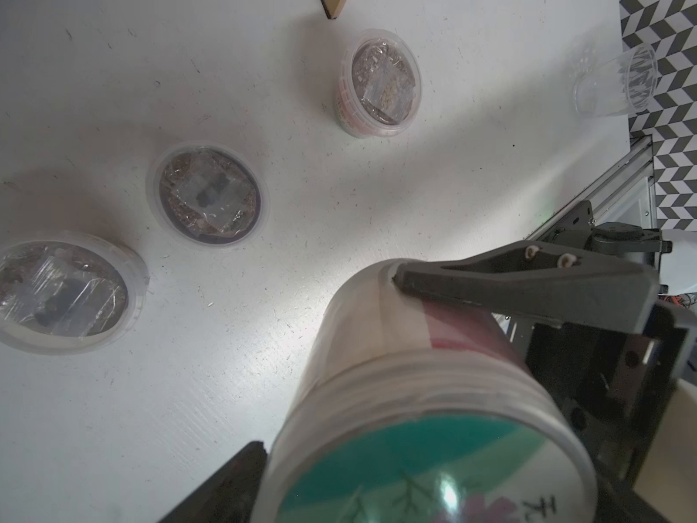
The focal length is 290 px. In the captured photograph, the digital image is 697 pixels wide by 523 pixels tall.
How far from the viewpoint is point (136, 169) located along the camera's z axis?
26.0 centimetres

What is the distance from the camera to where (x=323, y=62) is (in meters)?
0.293

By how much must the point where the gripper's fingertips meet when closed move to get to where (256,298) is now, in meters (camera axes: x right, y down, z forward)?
(-0.102, -0.020, 0.211)

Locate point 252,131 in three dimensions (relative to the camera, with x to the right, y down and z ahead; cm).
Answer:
(-8.1, -10.6, 28.2)

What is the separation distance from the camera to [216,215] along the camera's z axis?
0.225 meters

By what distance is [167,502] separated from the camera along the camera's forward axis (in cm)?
29.9

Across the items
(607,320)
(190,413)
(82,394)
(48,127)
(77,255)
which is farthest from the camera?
(190,413)

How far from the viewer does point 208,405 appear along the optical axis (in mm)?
300

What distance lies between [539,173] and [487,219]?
0.118m

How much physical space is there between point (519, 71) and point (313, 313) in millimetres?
393

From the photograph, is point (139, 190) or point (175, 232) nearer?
point (175, 232)

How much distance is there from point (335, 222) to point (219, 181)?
12.3 cm

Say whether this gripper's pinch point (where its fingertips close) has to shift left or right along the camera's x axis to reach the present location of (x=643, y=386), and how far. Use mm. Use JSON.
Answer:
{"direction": "right", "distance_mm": 92}

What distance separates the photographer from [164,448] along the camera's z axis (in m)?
0.292

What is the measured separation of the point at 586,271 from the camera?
0.082 m

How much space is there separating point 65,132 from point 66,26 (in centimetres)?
6.3

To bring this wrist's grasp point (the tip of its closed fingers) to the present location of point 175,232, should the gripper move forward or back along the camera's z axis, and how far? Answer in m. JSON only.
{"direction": "forward", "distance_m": 0.129}

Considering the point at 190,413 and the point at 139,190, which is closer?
the point at 139,190

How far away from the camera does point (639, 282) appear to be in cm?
7.6

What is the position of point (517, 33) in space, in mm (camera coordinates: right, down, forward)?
(217, -272, 359)

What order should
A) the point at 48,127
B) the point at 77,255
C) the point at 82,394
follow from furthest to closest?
the point at 82,394 → the point at 48,127 → the point at 77,255

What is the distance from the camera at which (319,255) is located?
31.7cm

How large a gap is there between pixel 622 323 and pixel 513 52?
0.411 m

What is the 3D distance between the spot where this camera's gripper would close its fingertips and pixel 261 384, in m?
0.254

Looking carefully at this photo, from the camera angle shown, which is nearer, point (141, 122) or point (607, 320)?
point (607, 320)

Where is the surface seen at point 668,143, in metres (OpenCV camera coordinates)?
(0.580, -0.205, 0.459)

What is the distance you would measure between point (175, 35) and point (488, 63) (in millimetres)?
324
